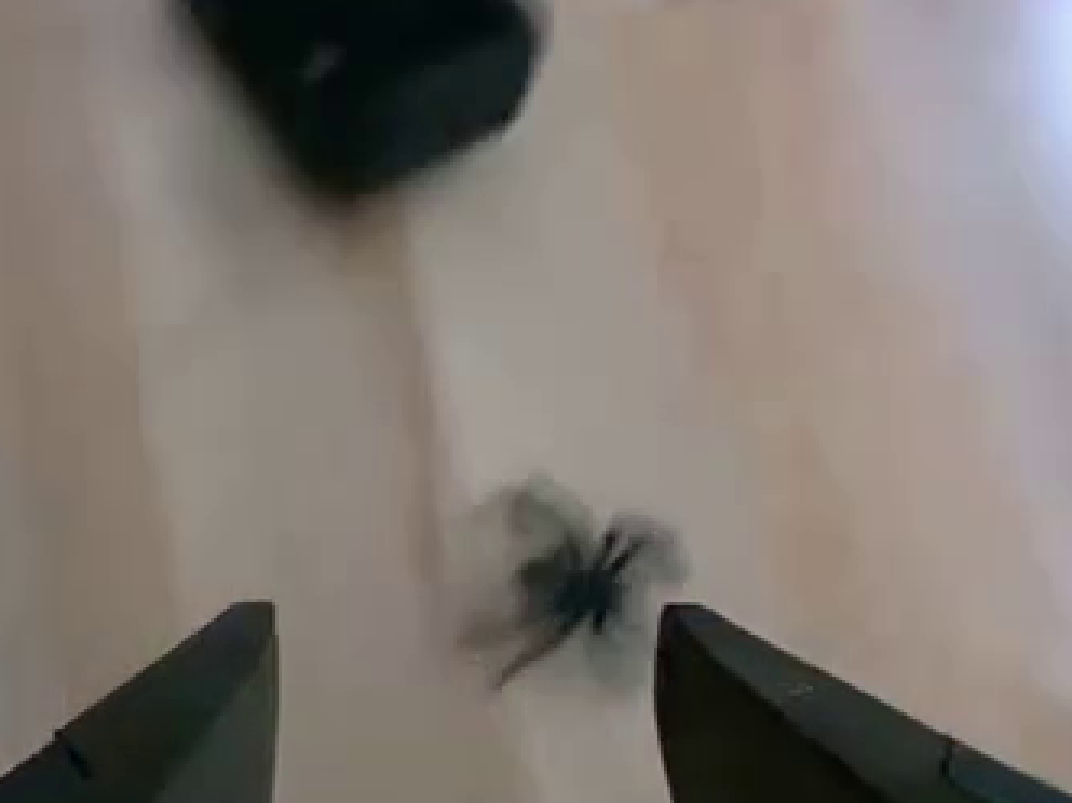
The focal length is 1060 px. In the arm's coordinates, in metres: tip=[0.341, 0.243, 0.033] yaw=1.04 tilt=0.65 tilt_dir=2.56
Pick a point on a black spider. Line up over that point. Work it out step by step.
Black spider: at (581, 577)
Where the gripper would land: (459, 707)
Gap right in the image ≈ 0.019 m
Gap up in the image ≈ 0.019 m
Image right, in the arm's axes = (cos(yaw), sin(yaw)) = (cos(1.04), sin(1.04)) = (0.506, 0.862)
Image up, in the arm's axes = (-sin(yaw), cos(yaw)) = (-0.862, 0.506)
Move = gap right * image right + gap up * image up = 0.019 * (0.506, 0.862) + 0.019 * (-0.862, 0.506) = (-0.007, 0.026) m
Goal = tip + move = (0.341, 0.243) + (-0.007, 0.026) = (0.334, 0.269) m
Length of the move = sqrt((-0.007)^2 + 0.026^2) = 0.027 m
Lined up to begin with (within 0.02 m)? 0.027 >= 0.02, so no
